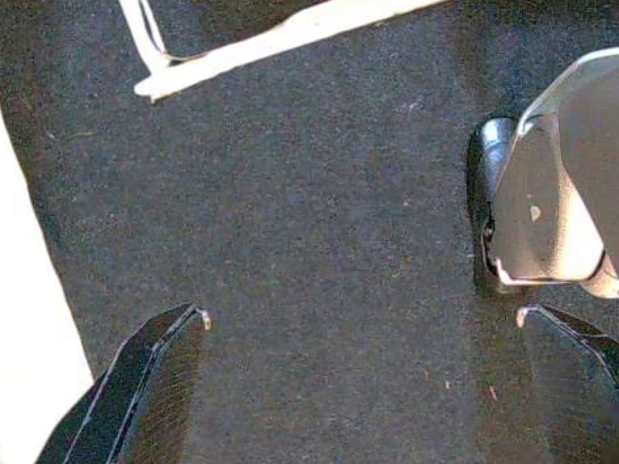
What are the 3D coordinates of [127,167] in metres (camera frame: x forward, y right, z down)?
(0.603, -0.200, -0.071)

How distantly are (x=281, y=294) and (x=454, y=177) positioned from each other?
0.23 metres

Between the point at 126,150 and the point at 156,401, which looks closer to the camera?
the point at 156,401

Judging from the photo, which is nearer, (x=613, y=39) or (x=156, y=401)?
(x=156, y=401)

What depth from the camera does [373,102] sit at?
56.6cm

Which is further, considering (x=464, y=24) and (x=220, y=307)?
(x=220, y=307)

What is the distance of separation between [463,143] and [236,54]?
0.26 meters

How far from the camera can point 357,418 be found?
0.63m

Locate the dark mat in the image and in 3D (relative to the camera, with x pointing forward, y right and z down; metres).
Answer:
(302, 203), at (0.592, -0.008, -0.031)

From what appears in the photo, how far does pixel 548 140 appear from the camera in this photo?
0.26 metres

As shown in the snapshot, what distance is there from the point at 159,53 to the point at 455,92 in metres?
0.31

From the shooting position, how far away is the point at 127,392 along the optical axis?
3.00 inches

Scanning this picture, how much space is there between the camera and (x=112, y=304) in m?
0.64

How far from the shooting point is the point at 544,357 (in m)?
0.10

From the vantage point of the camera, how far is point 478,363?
602 millimetres

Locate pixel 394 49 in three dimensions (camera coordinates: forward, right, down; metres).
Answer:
(0.555, 0.087, -0.188)

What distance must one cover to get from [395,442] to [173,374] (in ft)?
1.97

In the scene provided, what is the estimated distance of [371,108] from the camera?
567mm
